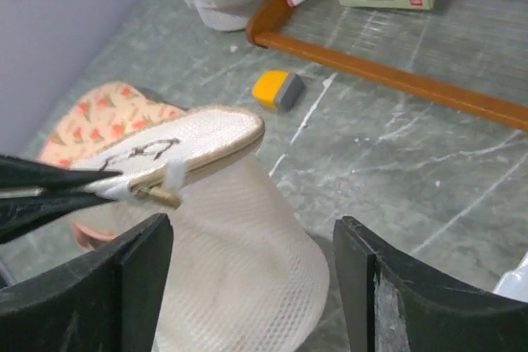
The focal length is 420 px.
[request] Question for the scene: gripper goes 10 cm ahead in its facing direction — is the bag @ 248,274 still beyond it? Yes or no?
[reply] No
